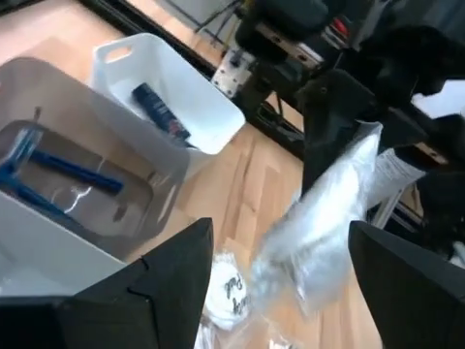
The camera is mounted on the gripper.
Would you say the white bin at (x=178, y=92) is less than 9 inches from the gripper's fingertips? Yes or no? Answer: No.
